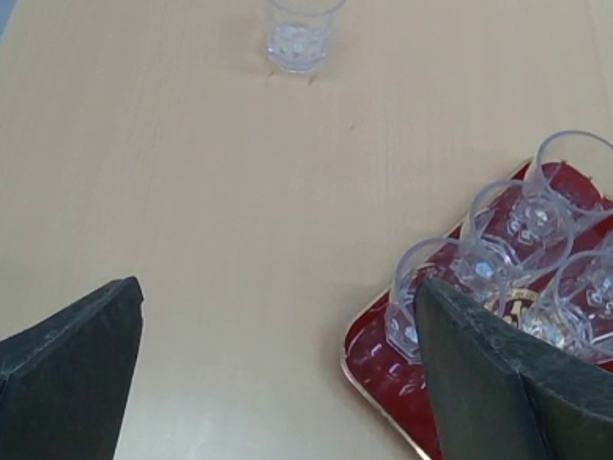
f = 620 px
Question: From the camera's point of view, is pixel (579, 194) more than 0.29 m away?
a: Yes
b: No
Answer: a

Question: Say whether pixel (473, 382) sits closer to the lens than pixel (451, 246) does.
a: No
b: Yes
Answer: b

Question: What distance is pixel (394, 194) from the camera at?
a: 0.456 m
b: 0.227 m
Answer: a

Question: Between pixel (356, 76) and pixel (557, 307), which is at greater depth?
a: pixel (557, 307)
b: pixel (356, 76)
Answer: b

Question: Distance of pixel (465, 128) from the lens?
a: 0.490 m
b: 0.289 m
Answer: a

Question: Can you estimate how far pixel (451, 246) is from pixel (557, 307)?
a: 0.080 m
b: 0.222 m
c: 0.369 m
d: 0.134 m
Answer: a

